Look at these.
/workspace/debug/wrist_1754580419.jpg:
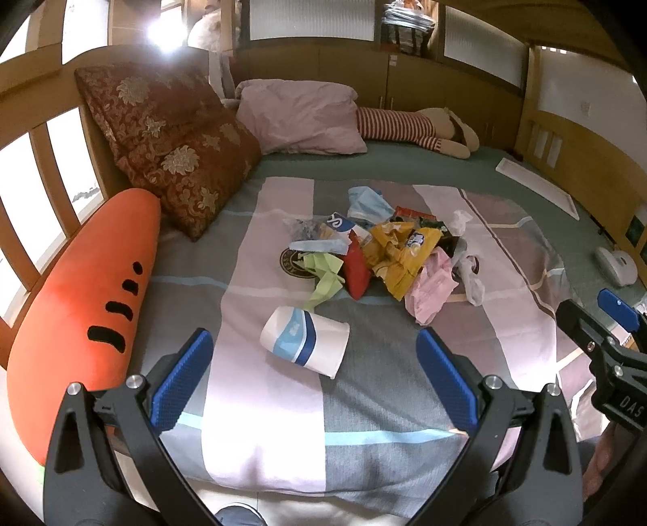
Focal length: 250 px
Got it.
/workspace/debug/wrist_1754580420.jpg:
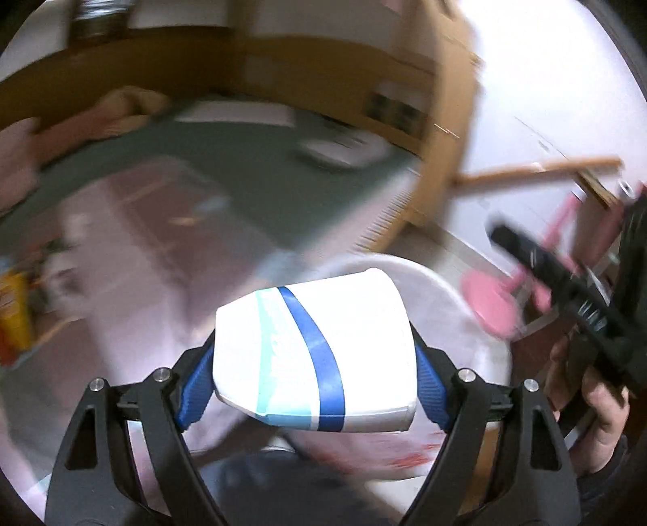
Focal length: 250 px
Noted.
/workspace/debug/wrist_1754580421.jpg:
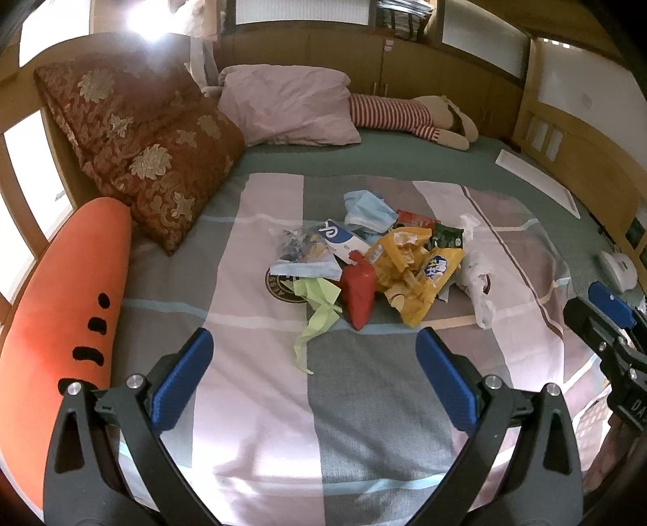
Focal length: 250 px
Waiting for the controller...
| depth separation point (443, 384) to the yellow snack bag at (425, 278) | 180 millimeters |
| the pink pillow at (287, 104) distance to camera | 695 millimeters |
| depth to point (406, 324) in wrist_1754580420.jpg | 97 millimeters |
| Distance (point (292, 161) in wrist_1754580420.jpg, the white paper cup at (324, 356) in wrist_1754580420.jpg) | 679 millimeters |
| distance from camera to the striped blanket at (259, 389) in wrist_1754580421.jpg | 238 millimeters |
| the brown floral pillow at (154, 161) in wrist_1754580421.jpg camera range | 337 millimeters |
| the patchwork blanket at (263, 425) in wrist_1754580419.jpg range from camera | 216 millimeters |
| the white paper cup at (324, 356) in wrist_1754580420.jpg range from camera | 92 millimeters |
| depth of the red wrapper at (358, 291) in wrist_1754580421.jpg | 291 millimeters |
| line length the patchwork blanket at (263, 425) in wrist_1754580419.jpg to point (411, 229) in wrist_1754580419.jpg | 336 millimeters |
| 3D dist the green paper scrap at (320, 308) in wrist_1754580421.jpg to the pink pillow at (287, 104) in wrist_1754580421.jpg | 707 millimeters |
